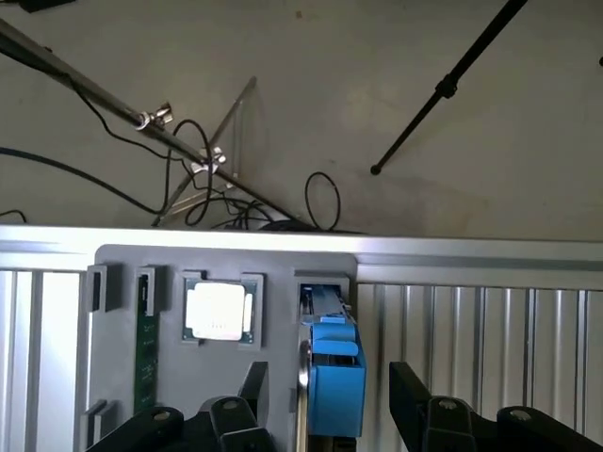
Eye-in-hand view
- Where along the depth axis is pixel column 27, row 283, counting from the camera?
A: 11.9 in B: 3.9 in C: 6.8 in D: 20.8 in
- A
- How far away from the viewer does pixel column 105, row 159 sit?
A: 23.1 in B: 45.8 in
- B
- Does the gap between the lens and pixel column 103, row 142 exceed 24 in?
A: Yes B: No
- A
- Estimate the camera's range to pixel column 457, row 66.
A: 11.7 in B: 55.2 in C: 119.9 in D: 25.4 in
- D
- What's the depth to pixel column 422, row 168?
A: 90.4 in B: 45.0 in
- B
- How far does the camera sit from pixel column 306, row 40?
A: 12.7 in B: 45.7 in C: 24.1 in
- B
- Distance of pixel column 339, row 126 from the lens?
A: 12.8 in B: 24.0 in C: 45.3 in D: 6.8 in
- C
